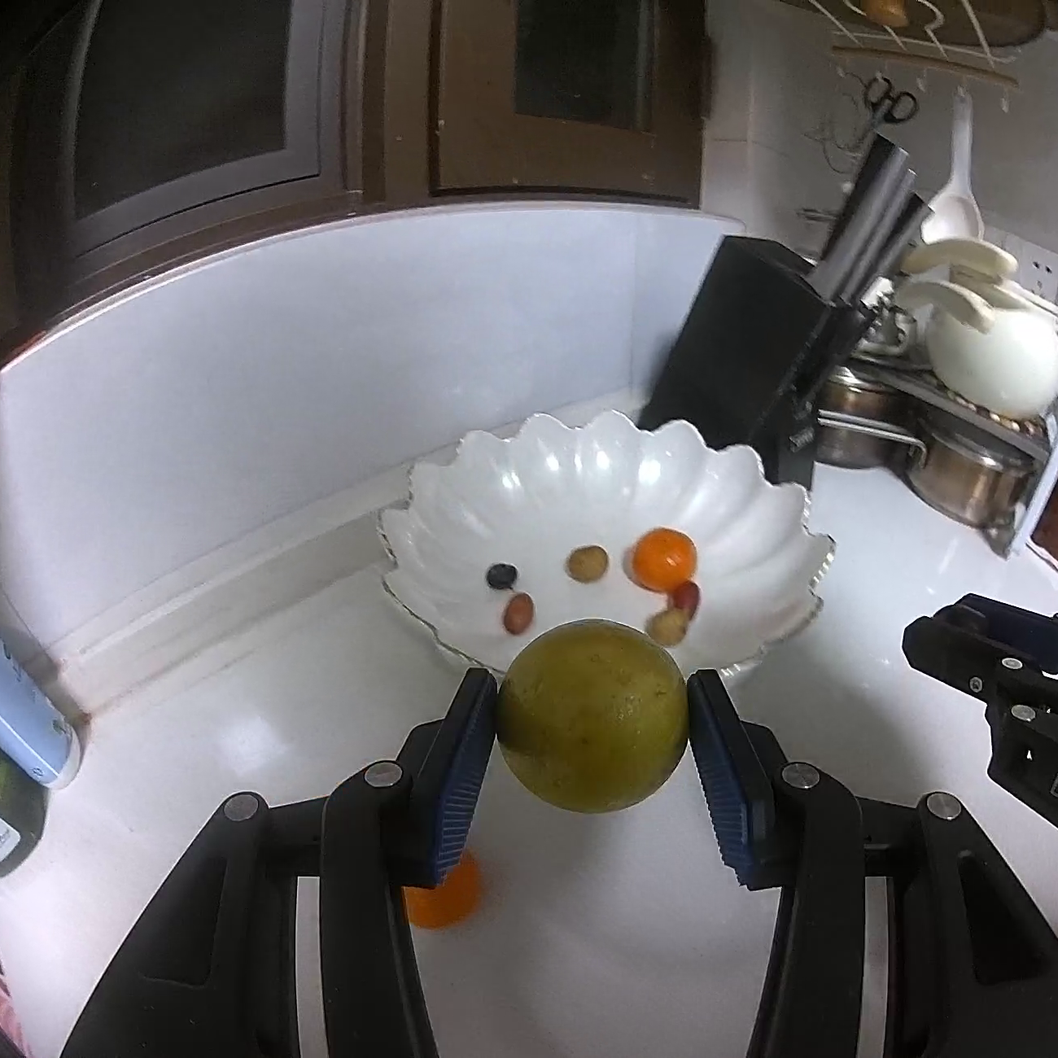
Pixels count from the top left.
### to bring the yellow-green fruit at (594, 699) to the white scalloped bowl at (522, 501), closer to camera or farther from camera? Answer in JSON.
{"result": "farther"}

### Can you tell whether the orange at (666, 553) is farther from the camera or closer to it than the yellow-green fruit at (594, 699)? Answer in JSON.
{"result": "farther"}

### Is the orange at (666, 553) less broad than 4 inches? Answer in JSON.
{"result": true}

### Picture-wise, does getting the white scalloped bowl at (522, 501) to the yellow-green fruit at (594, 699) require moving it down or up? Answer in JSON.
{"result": "down"}

